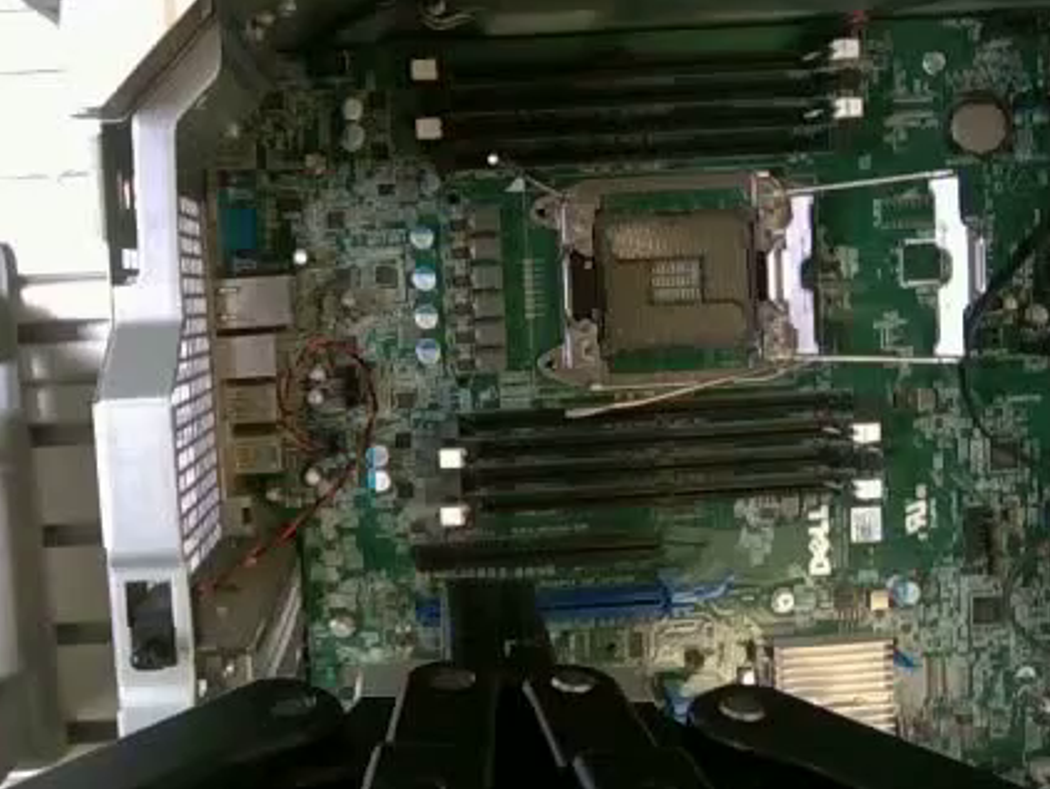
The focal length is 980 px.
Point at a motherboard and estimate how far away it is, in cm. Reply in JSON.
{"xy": [590, 314], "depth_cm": 36.0}
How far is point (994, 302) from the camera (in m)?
0.36
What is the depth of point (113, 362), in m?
0.22
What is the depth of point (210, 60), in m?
0.22
